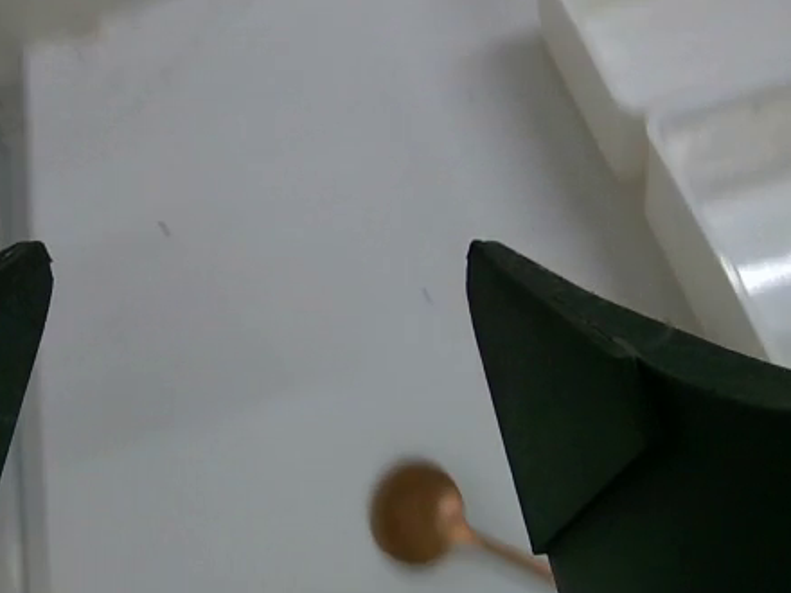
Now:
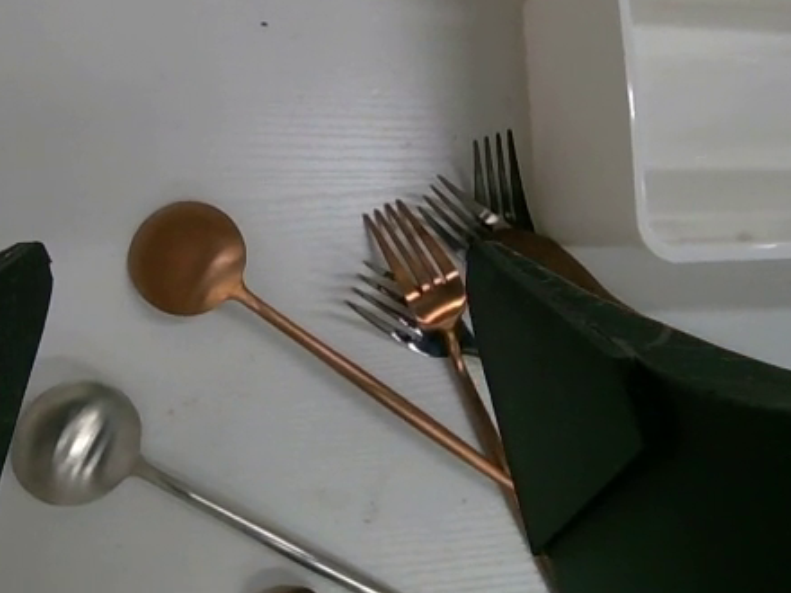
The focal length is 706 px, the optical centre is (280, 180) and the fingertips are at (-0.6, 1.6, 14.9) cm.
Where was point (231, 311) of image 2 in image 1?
[467, 552]
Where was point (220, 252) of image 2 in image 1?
[440, 500]
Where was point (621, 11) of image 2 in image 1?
[687, 200]
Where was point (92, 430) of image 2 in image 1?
out of view
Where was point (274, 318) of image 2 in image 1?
[501, 549]
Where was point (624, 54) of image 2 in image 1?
[703, 229]
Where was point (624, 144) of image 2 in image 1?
[739, 308]
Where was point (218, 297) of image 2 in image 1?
[451, 538]
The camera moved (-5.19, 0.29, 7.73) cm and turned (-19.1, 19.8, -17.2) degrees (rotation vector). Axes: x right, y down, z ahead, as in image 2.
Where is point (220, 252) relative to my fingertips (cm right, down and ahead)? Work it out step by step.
In image 1: (440, 500)
Lens distortion: small
Without the rotation = (440, 500) rotated by (19.1, -19.8, 17.2) degrees = (132, 241)
Shift in x = 132 - 220 = -88 px
Pixels from centre = 132 - 280 = -148 px
Depth = (focal length × move right - pixels from centre × move ahead) / shift = (706 × (-5.19) - (-148) × 7.73) / (-88) = (-3664.14 - (-1144.04)) / (-88) = -2520.1 / (-88) = 28.6 cm
Right of the camera = (x - centre x) × depth / focal length = (220 - 280) × 28.6 / 706 = -2.4 cm
Down from the camera = (y - centre y) × depth / focal length = (252 - 180) × 28.6 / 706 = 2.9 cm
From the fingertips = (right, down, depth) - fingertips = (-2.4, 2.9, 28.6) - (-0.6, 1.6, 14.9) = (-1.8, 1.3, 13.7) cm
Between the fingers? no
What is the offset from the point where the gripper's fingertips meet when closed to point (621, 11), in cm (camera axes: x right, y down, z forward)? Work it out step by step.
In image 1: (687, 200)
Lens distortion: small
Without the rotation = (687, 200) rotated by (19.1, -19.8, 17.2) degrees = (426, 47)
Shift in x = 426 - 621 = -195 px
Pixels from centre = 426 - 280 = 146 px
Depth = (focal length × move right - pixels from centre × move ahead) / shift = (706 × (-5.19) - 146 × 7.73) / (-195) = (-3664.14 - 1128.58) / (-195) = -4792.72 / (-195) = 24.6 cm
Right of the camera ≈ 12.0 cm
Down from the camera ≈ -6.0 cm
From the fingertips = (right, down, depth) - fingertips = (12.0, -6.0, 24.6) - (-0.6, 1.6, 14.9) = (12.6, -7.6, 9.7) cm
Between the fingers? no
